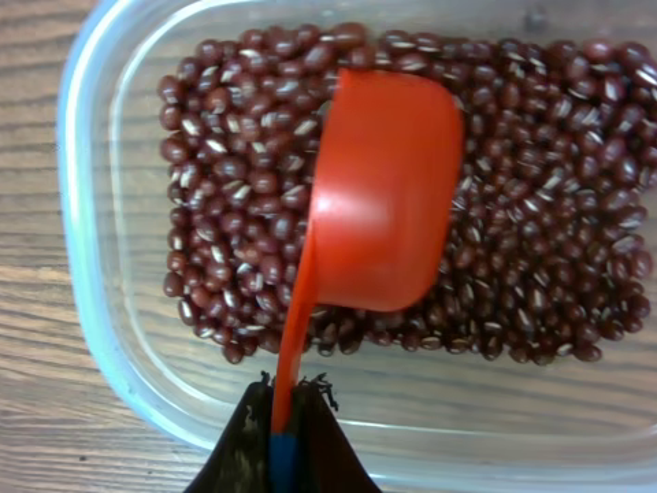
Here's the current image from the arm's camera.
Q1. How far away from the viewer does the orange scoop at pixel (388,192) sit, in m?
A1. 0.100 meters, roughly.

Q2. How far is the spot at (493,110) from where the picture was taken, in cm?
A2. Roughly 13.1 centimeters from the viewpoint.

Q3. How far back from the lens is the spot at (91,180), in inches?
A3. It's roughly 6.5 inches from the lens.

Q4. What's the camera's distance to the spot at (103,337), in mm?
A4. Depth: 180 millimeters.

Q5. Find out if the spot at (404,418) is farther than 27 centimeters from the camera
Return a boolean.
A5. False

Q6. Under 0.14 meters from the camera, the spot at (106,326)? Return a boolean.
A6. False

